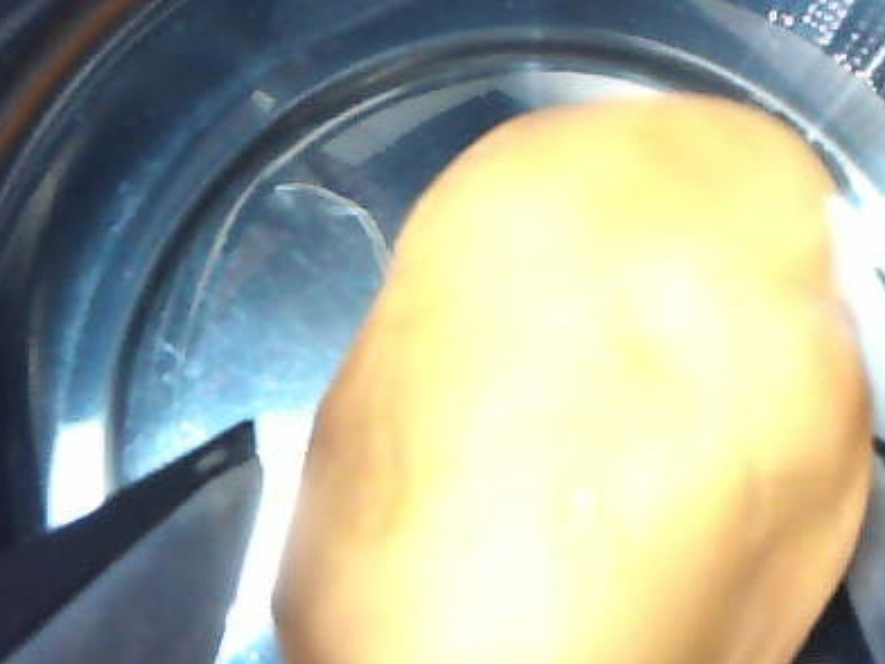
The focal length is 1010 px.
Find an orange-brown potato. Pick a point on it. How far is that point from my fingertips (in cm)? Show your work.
Where the fingertips would meet: pixel (547, 446), depth ≈ 13.4 cm
Orange-brown potato: pixel (588, 412), depth ≈ 9.4 cm
Forward = object depth − fingertip depth = 9.4 − 13.4 = -4.0 cm
Right of the fingertips ≈ 0.4 cm
Down from the fingertips ≈ -1.1 cm
Straight-line distance = √(forward² + right² + down²) = √((-4.0)² + 0.4² + (-1.1)²) = 4.2 cm
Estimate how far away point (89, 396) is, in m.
0.17
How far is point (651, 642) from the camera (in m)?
0.09
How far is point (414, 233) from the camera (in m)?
0.11
